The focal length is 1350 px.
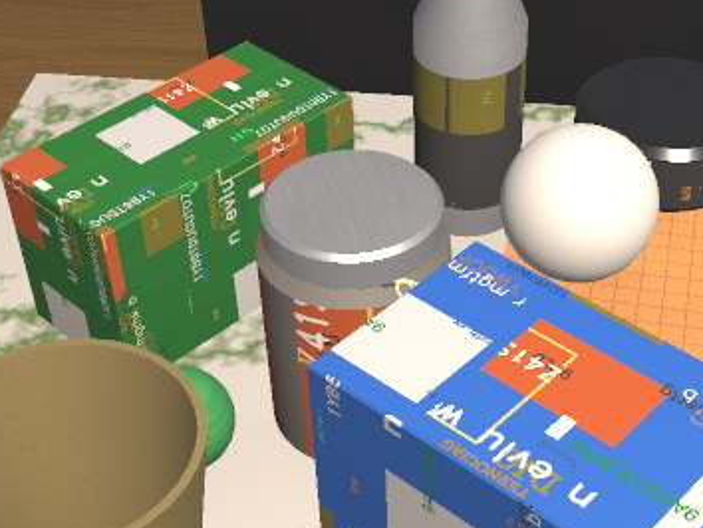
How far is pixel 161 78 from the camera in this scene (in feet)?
7.66

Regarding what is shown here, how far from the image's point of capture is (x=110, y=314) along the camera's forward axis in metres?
0.52

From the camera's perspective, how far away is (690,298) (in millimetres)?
569

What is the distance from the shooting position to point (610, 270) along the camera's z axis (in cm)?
55.4

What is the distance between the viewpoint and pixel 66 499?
462 millimetres

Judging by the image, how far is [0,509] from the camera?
445 millimetres

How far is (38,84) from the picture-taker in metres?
0.72

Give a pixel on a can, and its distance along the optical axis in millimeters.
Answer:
(678,126), 607 millimeters

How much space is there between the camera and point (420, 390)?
314 millimetres

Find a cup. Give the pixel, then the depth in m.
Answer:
(64, 485), 0.459 m
